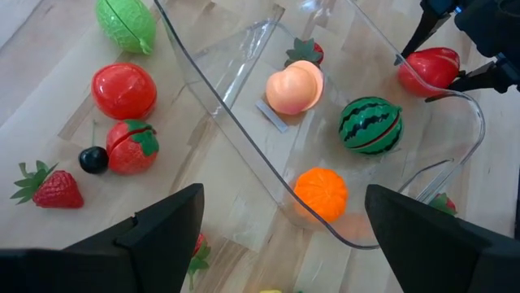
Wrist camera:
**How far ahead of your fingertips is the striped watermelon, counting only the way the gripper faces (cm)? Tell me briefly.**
14.4 cm or so.

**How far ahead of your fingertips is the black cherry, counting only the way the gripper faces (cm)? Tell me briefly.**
11.2 cm or so.

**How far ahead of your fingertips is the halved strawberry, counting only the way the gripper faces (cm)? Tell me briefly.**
10.7 cm or so.

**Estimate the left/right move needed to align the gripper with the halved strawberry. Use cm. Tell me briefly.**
Best guess: 11.8 cm left.

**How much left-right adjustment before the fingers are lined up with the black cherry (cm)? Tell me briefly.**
Should be 15.7 cm left.

